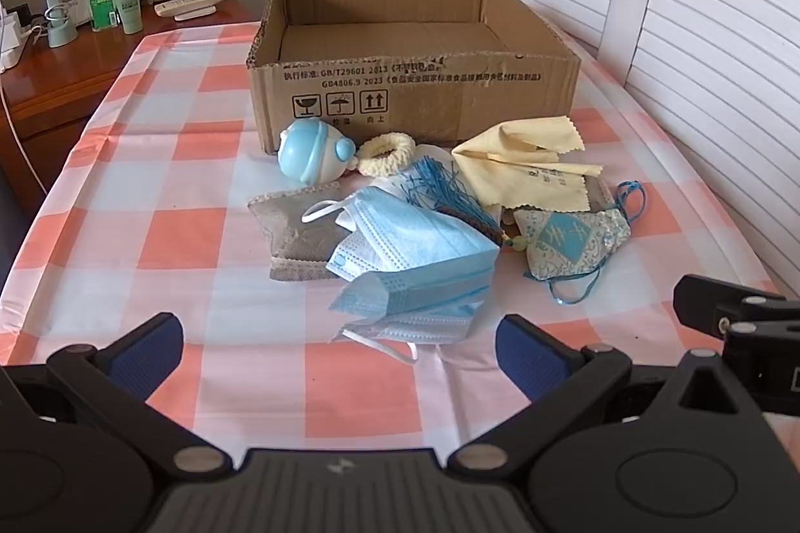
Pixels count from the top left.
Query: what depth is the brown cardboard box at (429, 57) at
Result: 31.6cm
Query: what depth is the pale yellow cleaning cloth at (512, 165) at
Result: 32.7cm
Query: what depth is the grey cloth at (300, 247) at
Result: 26.9cm
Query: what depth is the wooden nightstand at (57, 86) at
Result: 59.5cm
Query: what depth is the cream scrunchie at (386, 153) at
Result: 34.9cm
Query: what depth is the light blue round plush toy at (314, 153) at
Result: 31.0cm
